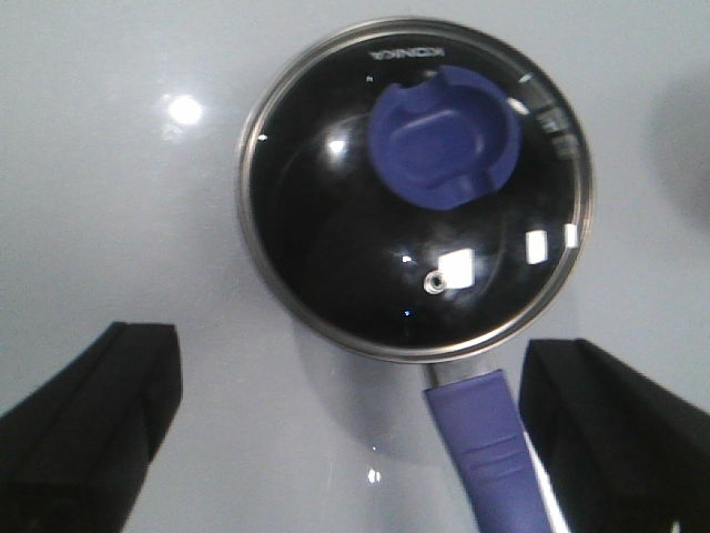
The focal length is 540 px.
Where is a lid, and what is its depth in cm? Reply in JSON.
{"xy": [415, 174], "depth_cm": 21.4}
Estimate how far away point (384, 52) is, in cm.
27.4
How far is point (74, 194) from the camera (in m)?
0.337
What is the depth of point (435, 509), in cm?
31.4
